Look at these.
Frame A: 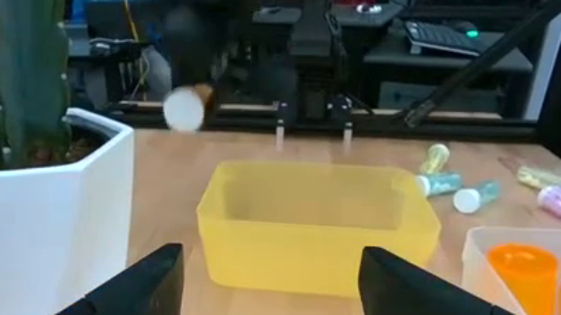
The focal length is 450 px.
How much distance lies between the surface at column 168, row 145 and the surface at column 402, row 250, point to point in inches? 17.4 inches.
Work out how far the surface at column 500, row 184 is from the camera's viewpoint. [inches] 23.4 inches.
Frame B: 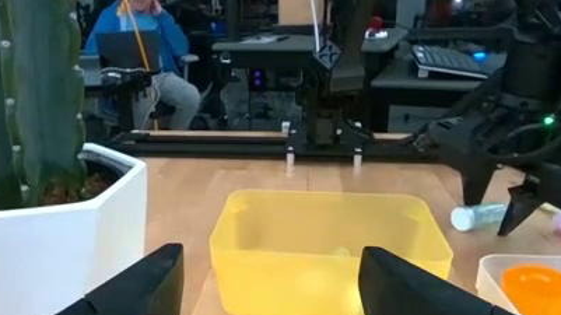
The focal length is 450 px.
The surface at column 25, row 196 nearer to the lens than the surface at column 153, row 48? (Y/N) Y.
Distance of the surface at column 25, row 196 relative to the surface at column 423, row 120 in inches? 39.2 inches.
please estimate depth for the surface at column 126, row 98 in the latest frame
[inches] 81.8 inches.
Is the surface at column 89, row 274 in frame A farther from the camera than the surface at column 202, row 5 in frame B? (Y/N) N.
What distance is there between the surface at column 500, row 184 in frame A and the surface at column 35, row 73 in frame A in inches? 21.4 inches.
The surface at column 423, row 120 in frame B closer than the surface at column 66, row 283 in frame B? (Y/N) N.
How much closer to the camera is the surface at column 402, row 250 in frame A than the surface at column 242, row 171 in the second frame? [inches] 14.4 inches.
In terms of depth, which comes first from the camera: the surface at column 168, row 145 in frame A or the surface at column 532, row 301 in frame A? The surface at column 532, row 301 in frame A.
